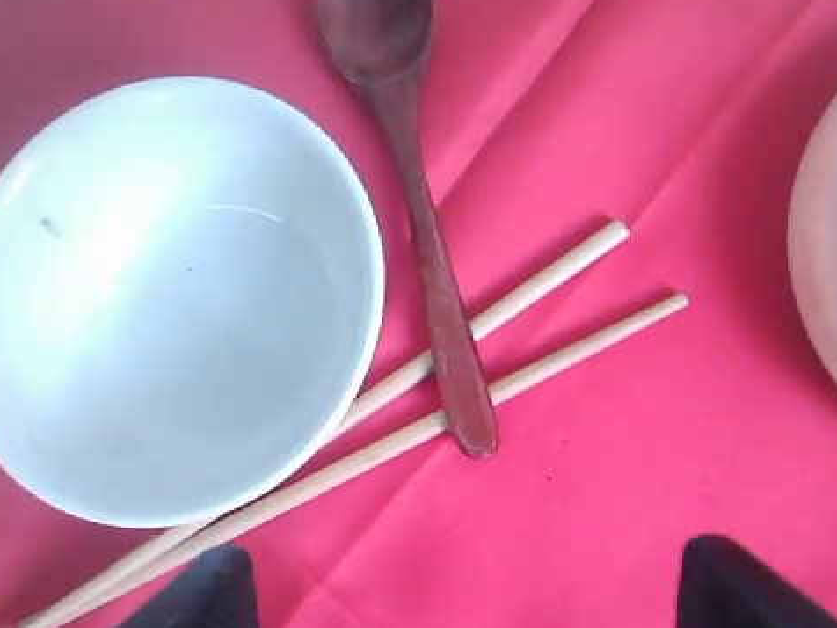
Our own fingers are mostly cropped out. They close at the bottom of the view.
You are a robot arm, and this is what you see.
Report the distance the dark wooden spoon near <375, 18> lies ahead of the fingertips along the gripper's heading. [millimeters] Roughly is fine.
around 222 millimeters

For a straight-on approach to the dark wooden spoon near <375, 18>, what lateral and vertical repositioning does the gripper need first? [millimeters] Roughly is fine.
27 millimeters to the left and 80 millimeters up

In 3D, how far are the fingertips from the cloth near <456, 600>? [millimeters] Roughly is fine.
around 153 millimeters

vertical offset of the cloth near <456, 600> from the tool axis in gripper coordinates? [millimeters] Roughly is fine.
89 millimeters down

